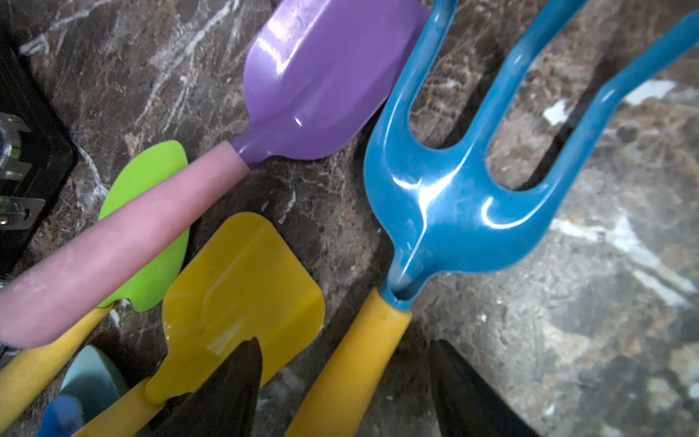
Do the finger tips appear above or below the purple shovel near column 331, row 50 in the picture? below
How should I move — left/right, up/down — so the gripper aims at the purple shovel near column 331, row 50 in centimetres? left by 0.5, up by 9.9
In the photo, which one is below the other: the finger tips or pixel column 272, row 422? pixel column 272, row 422
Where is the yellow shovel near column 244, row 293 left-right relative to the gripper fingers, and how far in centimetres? left by 5.2
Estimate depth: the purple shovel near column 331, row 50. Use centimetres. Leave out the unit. 11.2
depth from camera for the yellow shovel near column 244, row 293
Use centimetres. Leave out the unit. 12.8
